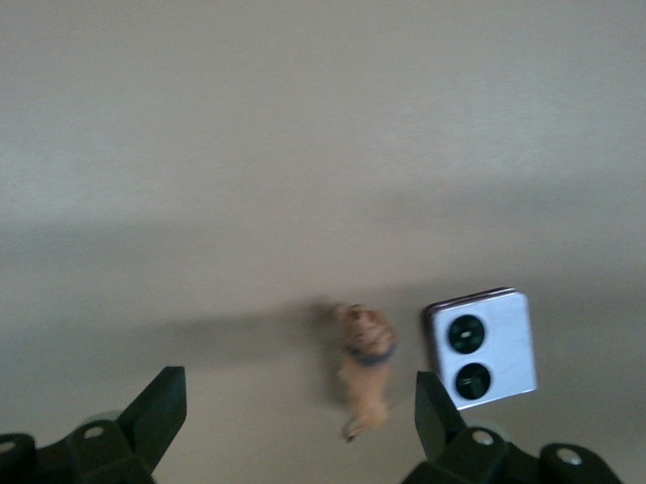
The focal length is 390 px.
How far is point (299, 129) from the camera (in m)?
0.273
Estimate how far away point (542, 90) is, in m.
0.285
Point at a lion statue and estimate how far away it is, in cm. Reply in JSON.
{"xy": [364, 368], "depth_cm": 25.3}
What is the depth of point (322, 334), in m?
0.297
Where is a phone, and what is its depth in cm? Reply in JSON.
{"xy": [481, 345], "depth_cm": 29.7}
